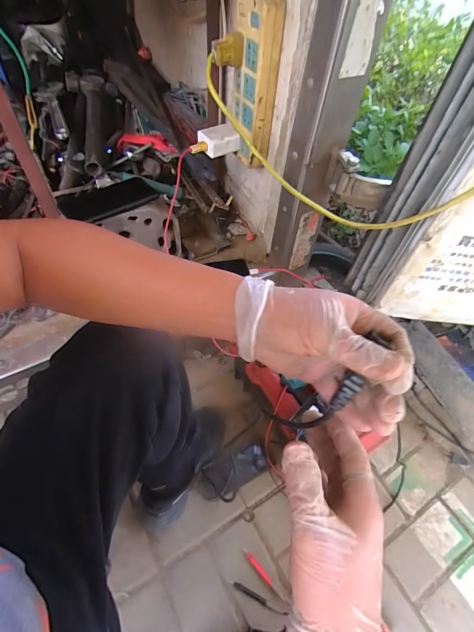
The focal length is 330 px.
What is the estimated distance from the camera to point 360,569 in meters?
0.199

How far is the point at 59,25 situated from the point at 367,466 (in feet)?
4.129

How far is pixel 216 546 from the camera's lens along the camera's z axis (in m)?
0.665

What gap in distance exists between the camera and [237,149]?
23.80 inches

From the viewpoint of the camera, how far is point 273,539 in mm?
679

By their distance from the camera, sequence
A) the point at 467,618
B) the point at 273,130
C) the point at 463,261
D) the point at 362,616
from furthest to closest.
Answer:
1. the point at 467,618
2. the point at 273,130
3. the point at 463,261
4. the point at 362,616

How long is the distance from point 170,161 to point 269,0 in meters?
0.330

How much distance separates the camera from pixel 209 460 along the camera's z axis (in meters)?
0.721

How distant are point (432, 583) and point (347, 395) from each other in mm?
682

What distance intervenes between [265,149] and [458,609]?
92.6 centimetres

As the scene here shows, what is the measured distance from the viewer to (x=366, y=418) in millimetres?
247

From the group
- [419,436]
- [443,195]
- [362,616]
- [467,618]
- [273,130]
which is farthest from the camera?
[419,436]

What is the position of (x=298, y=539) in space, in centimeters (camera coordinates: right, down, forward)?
(3.8, 13.8, 20.6)

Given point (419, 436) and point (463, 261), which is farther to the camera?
point (419, 436)

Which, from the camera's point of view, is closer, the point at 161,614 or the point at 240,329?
the point at 240,329

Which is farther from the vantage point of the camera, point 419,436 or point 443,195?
point 419,436

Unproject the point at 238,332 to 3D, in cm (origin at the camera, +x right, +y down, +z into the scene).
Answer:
(0.1, 1.3, 25.5)

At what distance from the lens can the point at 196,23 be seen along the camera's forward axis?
0.639 meters

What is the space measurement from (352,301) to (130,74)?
91.5 cm

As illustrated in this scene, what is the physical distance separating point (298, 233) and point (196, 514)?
2.005 ft

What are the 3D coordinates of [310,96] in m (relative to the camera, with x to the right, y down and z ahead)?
(0.103, -0.307, 0.466)

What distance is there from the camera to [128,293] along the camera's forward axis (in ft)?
0.935

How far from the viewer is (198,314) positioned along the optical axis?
0.275 m
